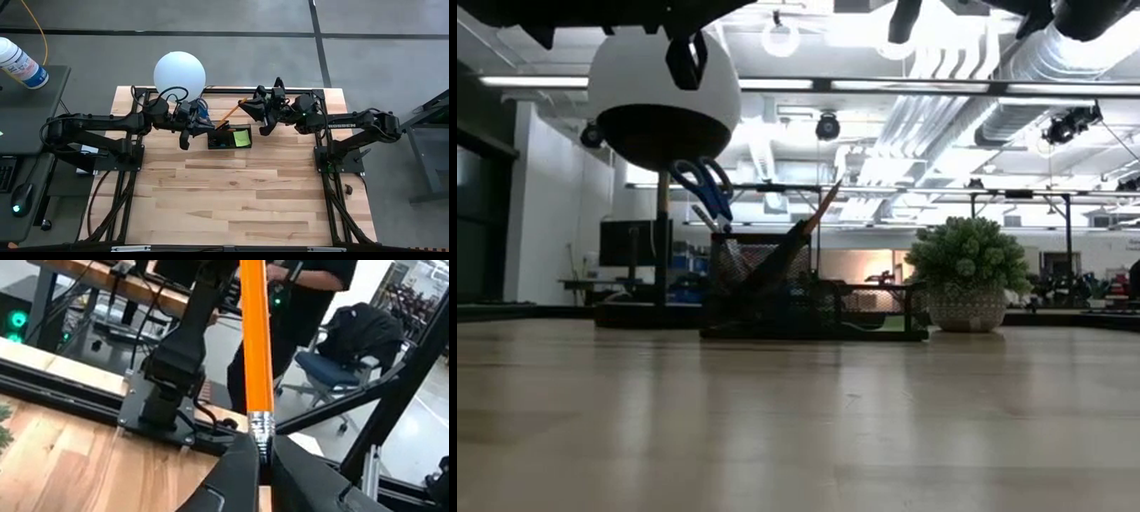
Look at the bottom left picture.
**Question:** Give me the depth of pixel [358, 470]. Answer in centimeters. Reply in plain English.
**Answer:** The camera is separated from pixel [358, 470] by 69.9 cm.

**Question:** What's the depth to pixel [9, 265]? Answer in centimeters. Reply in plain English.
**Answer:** From the viewpoint of this photo, pixel [9, 265] is 366.8 cm away.

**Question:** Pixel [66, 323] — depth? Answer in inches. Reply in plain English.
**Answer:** Pixel [66, 323] appears at a camera distance of 95.0 in.

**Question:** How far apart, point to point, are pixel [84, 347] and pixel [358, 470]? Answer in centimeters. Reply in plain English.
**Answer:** The vector from pixel [84, 347] to pixel [358, 470] has a length of 215.6 cm.

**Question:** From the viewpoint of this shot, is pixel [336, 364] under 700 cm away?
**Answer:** yes

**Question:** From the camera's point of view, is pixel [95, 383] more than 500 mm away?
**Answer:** yes

